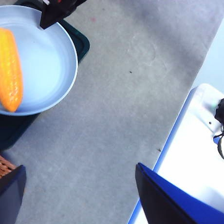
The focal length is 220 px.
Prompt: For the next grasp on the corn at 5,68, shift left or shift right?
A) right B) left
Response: B)

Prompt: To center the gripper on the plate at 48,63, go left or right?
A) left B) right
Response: A)

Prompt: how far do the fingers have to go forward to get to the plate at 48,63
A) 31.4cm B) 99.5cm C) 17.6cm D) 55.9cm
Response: A)

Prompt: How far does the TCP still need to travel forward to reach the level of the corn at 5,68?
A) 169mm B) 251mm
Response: B)

